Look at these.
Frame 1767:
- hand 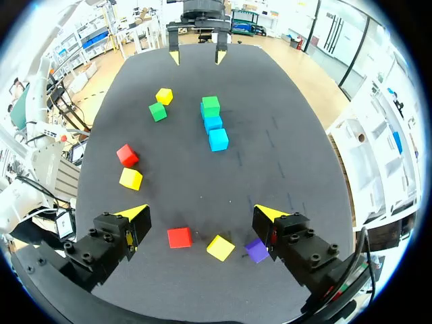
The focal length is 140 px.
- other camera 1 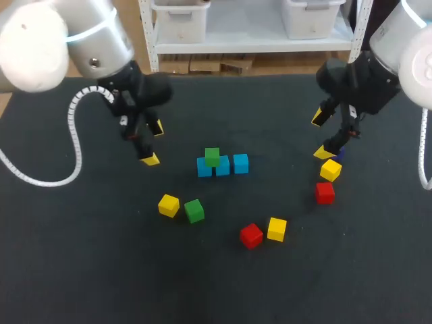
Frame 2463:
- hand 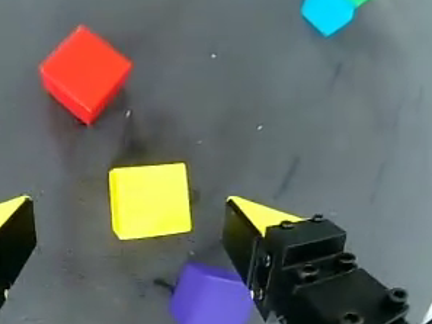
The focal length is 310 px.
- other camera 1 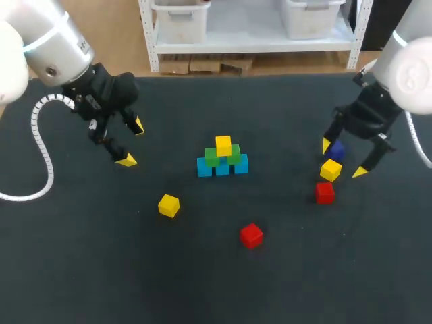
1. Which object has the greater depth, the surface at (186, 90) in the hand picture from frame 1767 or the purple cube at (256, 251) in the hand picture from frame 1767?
The surface at (186, 90) in the hand picture from frame 1767
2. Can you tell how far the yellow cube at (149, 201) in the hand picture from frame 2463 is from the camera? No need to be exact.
123 millimetres
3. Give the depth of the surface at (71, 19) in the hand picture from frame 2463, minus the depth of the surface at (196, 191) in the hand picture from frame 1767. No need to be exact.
-101 millimetres
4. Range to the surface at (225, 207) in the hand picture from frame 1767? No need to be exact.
230 millimetres
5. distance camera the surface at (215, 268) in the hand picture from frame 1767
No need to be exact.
182 millimetres
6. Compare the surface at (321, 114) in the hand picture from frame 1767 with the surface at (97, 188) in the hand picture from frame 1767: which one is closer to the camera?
The surface at (97, 188) in the hand picture from frame 1767
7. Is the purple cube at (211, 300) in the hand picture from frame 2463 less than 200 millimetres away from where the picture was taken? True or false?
True
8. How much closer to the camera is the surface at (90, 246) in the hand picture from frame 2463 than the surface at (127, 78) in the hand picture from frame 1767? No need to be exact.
270 millimetres
